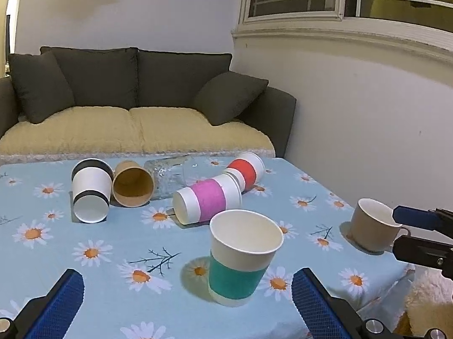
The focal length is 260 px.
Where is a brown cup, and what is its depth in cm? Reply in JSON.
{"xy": [133, 182], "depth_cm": 43.8}
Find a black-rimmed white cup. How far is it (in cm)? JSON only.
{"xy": [93, 174], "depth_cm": 38.5}
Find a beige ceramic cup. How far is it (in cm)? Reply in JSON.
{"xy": [374, 230], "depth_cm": 35.7}
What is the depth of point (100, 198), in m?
0.358
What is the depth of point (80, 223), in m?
0.371
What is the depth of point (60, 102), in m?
1.029
